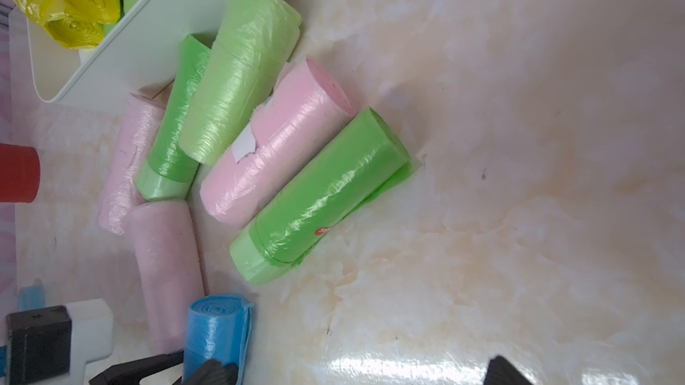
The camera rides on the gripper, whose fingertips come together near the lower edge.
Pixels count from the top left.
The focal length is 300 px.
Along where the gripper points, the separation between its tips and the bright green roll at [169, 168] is 20.2 centimeters.
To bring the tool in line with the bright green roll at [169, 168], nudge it left.
